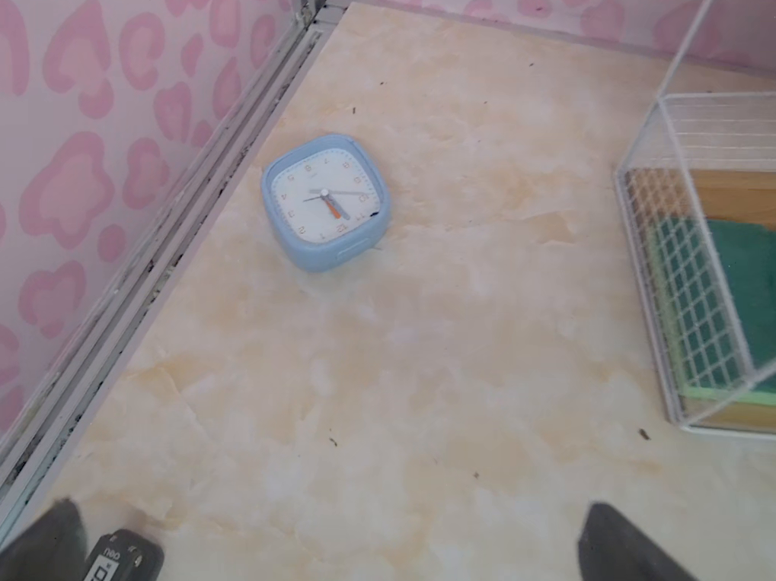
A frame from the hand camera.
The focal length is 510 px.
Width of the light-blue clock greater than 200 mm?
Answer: No.
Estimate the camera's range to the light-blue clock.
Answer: ~398 mm.
